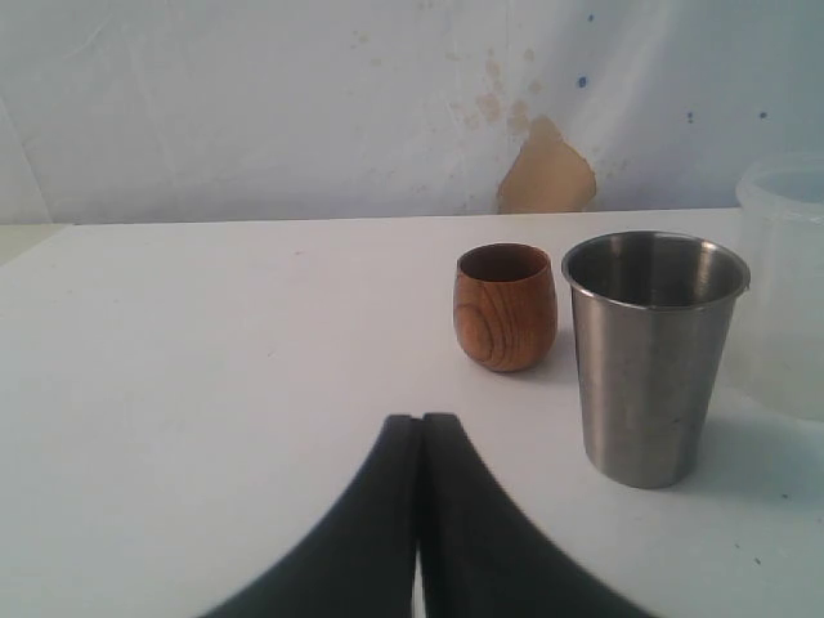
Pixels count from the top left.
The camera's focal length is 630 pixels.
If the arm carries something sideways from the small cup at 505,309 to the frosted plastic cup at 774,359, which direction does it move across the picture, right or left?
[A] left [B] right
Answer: B
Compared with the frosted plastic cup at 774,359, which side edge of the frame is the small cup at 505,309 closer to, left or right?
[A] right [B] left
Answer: B
